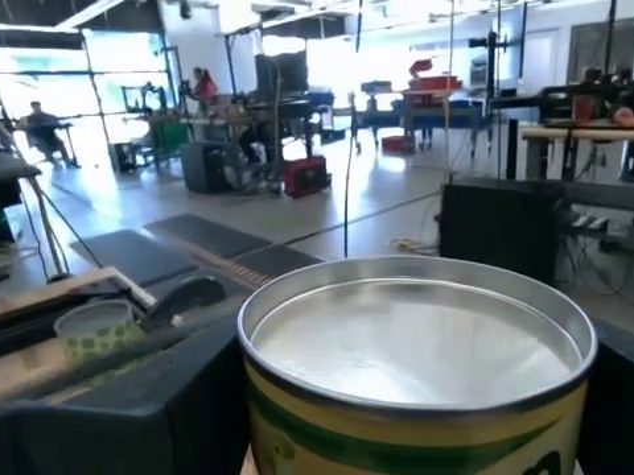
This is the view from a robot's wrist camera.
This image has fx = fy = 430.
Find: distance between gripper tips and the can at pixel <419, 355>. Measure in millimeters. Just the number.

14

